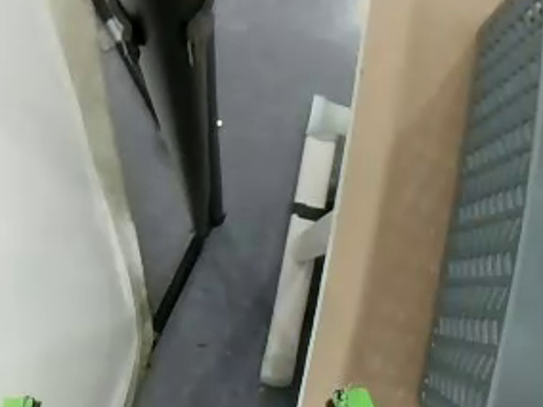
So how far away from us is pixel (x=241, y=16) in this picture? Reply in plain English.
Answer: The picture puts pixel (x=241, y=16) at a depth of 1.36 m.
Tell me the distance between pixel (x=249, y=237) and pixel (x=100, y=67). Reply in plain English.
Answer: Straight-line distance, pixel (x=249, y=237) to pixel (x=100, y=67): 0.44 m.
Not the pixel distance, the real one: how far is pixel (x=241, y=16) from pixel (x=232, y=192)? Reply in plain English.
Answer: The 3D distance between pixel (x=241, y=16) and pixel (x=232, y=192) comes to 0.36 m.
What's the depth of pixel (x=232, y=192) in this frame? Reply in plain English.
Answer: Pixel (x=232, y=192) has a depth from the camera of 1.31 m.
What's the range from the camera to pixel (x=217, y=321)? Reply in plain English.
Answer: Pixel (x=217, y=321) sits 1.28 m from the camera.
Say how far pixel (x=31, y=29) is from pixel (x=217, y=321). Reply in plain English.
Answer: A string stretched from pixel (x=31, y=29) to pixel (x=217, y=321) would measure 0.62 m.
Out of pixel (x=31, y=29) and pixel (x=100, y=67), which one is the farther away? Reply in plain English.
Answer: Comparing pixel (x=100, y=67) and pixel (x=31, y=29), the more distant object is pixel (x=100, y=67).
